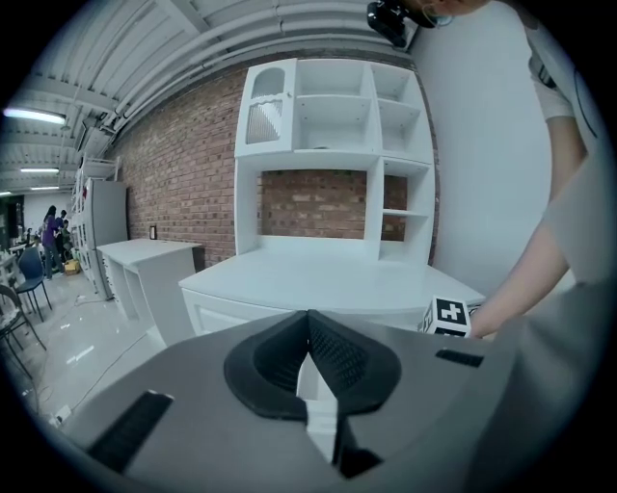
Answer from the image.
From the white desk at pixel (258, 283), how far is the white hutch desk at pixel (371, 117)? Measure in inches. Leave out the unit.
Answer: 36.4
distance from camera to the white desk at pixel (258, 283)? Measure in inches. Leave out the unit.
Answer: 17.2
